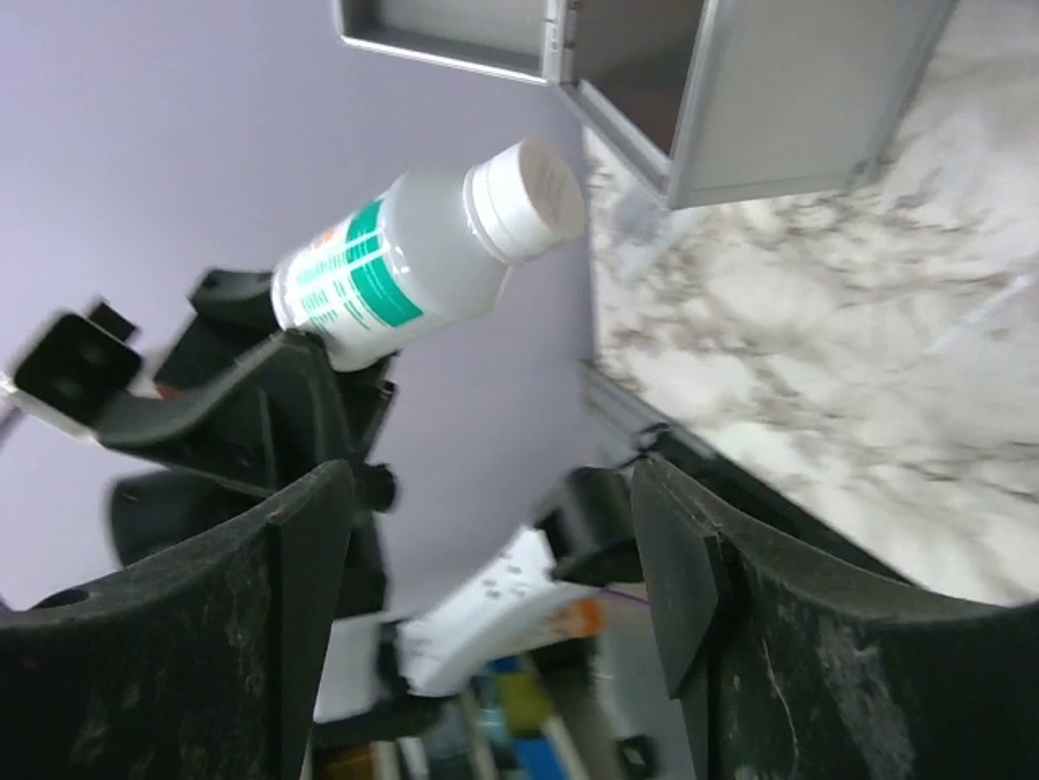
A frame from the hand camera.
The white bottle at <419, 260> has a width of 4.1 centimeters.
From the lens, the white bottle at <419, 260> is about 16.8 centimeters away.
